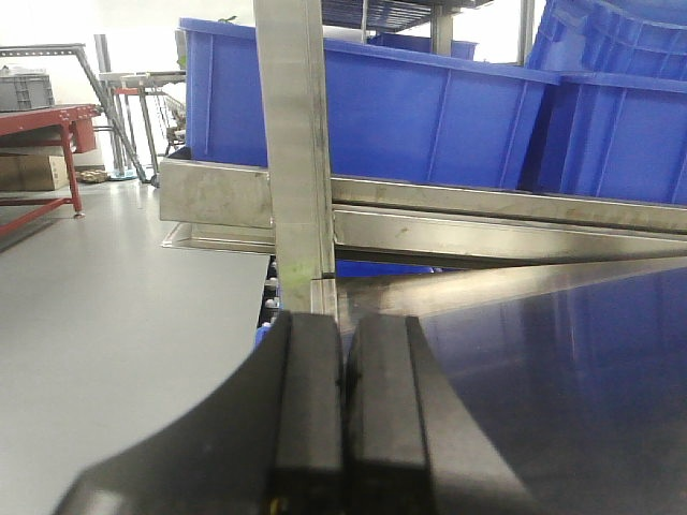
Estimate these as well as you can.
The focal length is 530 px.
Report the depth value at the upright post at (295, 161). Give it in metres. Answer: 0.53 metres
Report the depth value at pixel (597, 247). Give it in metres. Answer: 0.60 metres
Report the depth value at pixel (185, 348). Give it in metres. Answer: 1.70 metres
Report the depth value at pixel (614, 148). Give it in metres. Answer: 0.64 metres
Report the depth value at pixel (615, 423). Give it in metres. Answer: 0.32 metres
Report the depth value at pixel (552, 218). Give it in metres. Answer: 0.62 metres
